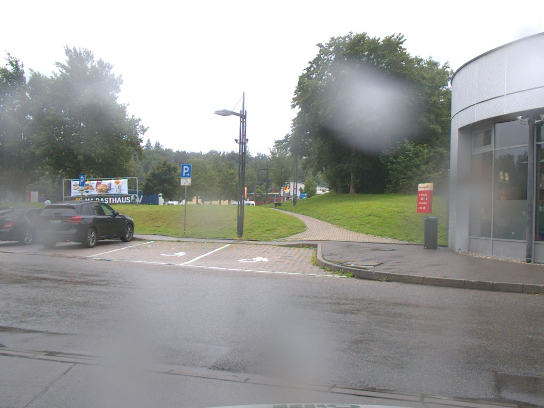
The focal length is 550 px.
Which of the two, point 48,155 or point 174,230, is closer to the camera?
point 174,230

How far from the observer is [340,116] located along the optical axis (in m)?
49.5

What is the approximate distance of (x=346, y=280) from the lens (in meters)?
11.1

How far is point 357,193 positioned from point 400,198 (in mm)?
8418

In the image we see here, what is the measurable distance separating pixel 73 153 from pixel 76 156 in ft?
15.6

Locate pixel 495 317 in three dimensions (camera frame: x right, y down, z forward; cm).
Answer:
(313, 151, 761)

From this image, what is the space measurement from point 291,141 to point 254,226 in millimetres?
19425

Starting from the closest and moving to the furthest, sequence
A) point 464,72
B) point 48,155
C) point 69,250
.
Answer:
point 464,72 < point 69,250 < point 48,155

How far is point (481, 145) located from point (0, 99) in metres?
51.2

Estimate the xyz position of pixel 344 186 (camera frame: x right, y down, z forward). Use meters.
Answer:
(6.70, -1.51, 50.32)

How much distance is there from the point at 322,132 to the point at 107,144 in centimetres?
2088

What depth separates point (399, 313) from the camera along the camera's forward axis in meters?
7.82

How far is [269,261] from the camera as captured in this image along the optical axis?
1521cm

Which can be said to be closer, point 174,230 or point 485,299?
point 485,299

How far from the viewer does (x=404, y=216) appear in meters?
28.7

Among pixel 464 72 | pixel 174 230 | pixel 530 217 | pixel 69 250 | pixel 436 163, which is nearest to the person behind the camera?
pixel 530 217

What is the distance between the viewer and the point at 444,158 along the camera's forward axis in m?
40.8

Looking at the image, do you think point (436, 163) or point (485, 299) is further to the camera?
point (436, 163)

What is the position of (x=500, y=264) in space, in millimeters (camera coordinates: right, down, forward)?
(5393, 1352, 12780)

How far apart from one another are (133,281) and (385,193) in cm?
3382

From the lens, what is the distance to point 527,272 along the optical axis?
36.6 feet

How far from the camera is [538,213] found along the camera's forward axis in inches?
541

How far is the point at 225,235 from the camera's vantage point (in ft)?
80.2
